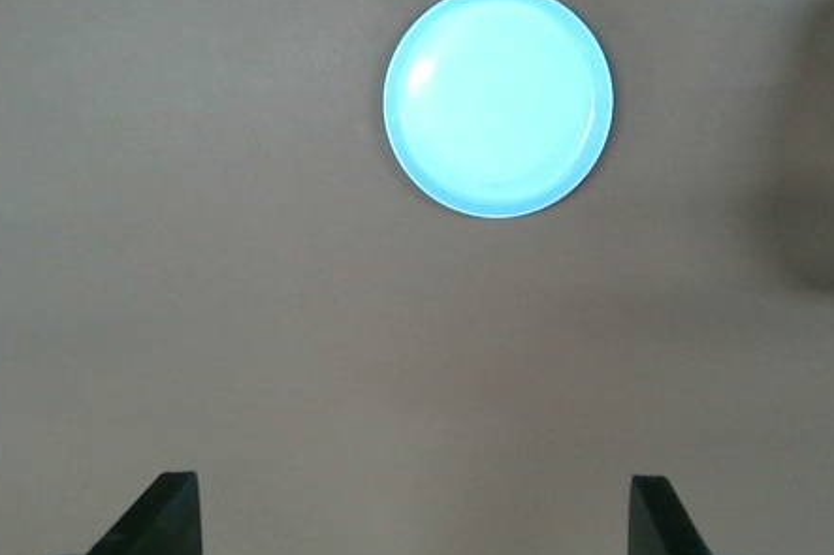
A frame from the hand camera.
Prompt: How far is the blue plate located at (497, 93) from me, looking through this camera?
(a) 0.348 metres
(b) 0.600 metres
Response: b

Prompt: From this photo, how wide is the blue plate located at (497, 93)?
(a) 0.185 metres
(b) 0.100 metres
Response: a

